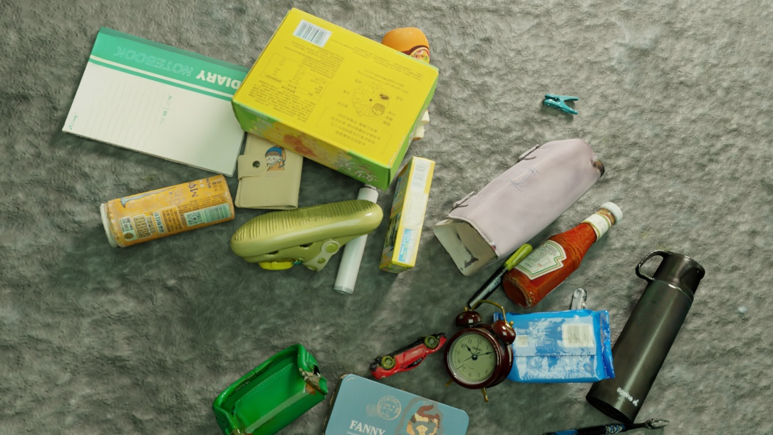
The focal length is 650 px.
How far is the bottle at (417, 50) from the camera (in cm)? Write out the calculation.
Edges: (389, 31), (423, 136)
Physical size: about 15.2 cm
Size in the image = sqrt((423 - 389)^2 + (136 - 31)^2) = 110 px
Depth = focal length * physical size / size in the image = 650 * 15.2 / 110 = 89.8 cm
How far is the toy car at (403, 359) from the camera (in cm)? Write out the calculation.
Edges: (370, 374), (446, 339)
Physical size: about 10.6 cm
Size in the image = sqrt((446 - 370)^2 + (374 - 339)^2) = 84 px
Depth = focal length * physical size / size in the image = 650 * 10.6 / 84 = 82.0 cm
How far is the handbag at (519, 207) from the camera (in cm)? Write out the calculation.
Edges: (448, 254), (591, 149)
Physical size: about 23.2 cm
Size in the image = sqrt((591 - 448)^2 + (254 - 149)^2) = 177 px
Depth = focal length * physical size / size in the image = 650 * 23.2 / 177 = 85.2 cm
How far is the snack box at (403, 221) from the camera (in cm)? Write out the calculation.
Edges: (419, 156), (395, 272)
Physical size: about 15.3 cm
Size in the image = sqrt((419 - 395)^2 + (272 - 156)^2) = 118 px
Depth = focal length * physical size / size in the image = 650 * 15.3 / 118 = 84.3 cm
